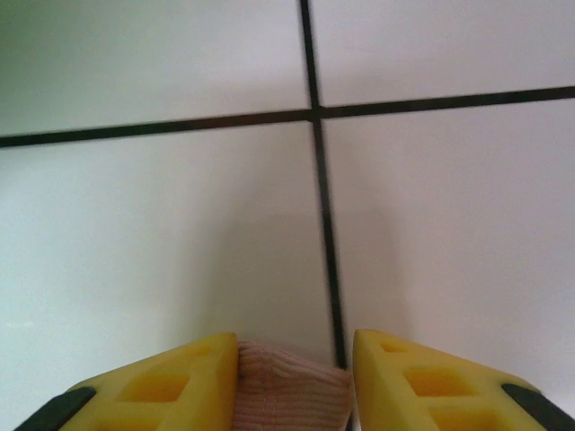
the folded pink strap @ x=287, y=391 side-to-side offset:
Left by 2 mm.
